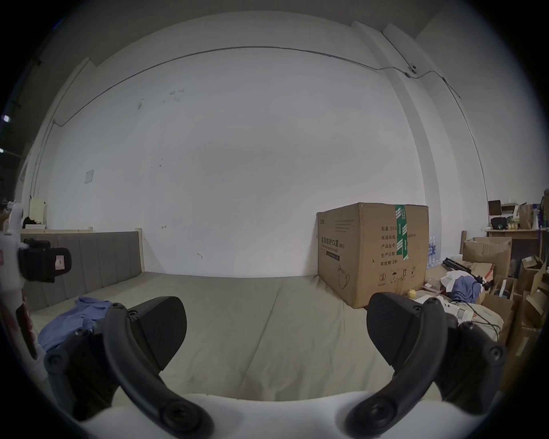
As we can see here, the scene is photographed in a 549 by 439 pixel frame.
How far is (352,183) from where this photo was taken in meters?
1.27

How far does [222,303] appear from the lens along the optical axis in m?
0.71

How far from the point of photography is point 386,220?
64.4cm

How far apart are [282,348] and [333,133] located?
5.111 ft

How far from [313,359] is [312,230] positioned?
972mm

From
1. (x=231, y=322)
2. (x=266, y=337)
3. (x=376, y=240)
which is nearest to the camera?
(x=266, y=337)

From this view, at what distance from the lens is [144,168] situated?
115.0 centimetres

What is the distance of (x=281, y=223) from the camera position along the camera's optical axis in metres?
1.23

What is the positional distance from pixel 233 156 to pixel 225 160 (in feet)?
0.24

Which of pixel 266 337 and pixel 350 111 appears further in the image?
pixel 350 111

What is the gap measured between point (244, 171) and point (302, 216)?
0.58 meters

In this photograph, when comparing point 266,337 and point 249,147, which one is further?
point 249,147

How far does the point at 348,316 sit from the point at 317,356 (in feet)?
0.91

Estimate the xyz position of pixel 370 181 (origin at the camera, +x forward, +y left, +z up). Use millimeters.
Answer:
(1288, -877, 353)

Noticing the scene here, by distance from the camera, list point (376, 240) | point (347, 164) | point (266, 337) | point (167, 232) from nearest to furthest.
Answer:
point (266, 337), point (376, 240), point (167, 232), point (347, 164)

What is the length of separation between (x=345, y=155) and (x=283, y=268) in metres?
1.10

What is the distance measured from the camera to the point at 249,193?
3.988ft

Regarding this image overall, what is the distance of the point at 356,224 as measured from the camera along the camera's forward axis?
26.07 inches

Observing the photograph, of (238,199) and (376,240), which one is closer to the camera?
(376,240)

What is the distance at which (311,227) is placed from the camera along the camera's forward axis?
124.2cm

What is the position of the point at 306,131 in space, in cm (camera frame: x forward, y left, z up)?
(126.2, -27.6, 76.8)

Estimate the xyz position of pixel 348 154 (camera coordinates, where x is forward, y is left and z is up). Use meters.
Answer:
(1.277, -0.657, 0.584)

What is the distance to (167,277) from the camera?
1023 millimetres
